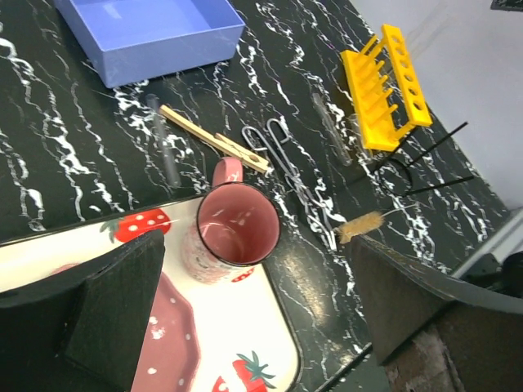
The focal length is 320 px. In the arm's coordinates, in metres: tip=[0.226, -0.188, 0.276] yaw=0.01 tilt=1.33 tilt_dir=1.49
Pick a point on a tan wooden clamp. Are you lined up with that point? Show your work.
Tan wooden clamp: pixel (214, 139)
Spot straight below the gripper: (184, 304)
Error right in the picture ≈ 0.017 m
Error up in the picture ≈ 0.236 m
Picture right, in the arm's axes = (cos(yaw), sin(yaw)) = (cos(0.01), sin(0.01)) = (1.000, 0.010)
Picture up, in the arm's axes = (-sin(yaw), cos(yaw)) = (-0.010, 1.000)
Move = error right · picture right + error up · picture up = 0.017 · (1.000, 0.010) + 0.236 · (-0.010, 1.000) = (0.015, 0.236) m
Goal = tip + move = (0.226, -0.188) + (0.015, 0.236) = (0.241, 0.048) m
Distance to move = √(0.015² + 0.236²) = 0.236 m
Lined up (within 0.02 m)? 0.236 ≥ 0.02, so no
